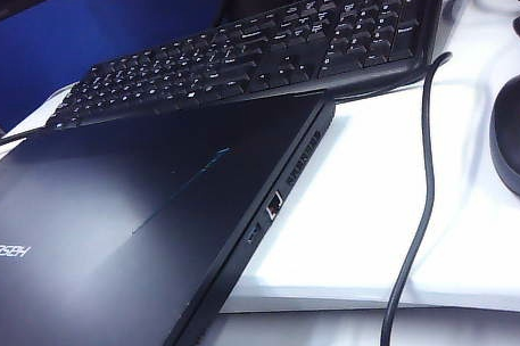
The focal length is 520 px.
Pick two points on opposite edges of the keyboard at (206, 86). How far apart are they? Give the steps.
Actual span ≈ 35.9 cm
Opposite edges: (78, 125), (438, 16)
Apparent span = √((438 − 78)² + (125 − 16)²) = 376 px
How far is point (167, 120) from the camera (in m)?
0.430
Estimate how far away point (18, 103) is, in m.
0.886
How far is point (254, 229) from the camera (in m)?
0.285
